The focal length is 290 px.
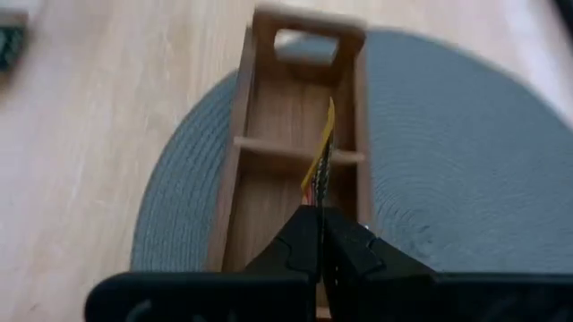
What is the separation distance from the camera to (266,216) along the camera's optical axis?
0.592ft

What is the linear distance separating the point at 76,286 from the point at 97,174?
65mm

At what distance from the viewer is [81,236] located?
0.547 ft

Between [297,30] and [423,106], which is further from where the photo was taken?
[423,106]

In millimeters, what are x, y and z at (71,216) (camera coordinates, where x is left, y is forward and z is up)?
(128, 170, -32)

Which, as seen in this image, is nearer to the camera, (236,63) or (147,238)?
(147,238)

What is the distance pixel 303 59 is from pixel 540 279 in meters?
0.181

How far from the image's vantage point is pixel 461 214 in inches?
8.02

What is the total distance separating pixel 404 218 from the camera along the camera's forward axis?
197 millimetres

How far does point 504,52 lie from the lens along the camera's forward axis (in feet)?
0.909

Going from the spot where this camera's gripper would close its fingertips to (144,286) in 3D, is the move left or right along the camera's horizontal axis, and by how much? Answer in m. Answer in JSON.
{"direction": "left", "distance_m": 0.028}

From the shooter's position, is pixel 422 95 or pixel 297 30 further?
pixel 422 95

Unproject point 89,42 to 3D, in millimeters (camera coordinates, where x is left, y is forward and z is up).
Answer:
(150, 218, 91)

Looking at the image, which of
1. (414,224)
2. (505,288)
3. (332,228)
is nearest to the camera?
(505,288)

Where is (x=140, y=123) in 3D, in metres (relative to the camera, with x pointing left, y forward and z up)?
(0.101, 0.198, 0.027)

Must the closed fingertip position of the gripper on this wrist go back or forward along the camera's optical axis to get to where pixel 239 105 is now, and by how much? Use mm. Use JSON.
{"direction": "forward", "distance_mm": 48}

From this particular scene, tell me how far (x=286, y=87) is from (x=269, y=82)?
1.3 cm

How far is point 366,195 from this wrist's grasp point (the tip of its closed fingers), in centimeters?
4.8

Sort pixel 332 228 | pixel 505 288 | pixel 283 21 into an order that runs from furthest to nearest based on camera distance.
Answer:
pixel 283 21 > pixel 332 228 > pixel 505 288

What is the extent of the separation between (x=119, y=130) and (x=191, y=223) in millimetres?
82

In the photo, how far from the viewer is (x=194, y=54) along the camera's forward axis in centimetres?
22.7

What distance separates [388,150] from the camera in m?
0.216

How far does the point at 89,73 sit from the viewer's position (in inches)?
8.18

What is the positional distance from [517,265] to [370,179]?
13.5 cm

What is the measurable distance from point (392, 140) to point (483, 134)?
80 millimetres

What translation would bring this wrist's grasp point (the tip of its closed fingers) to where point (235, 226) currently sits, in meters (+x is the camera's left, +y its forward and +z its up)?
(0.042, 0.066, -0.020)

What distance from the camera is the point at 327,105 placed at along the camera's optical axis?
0.212 meters
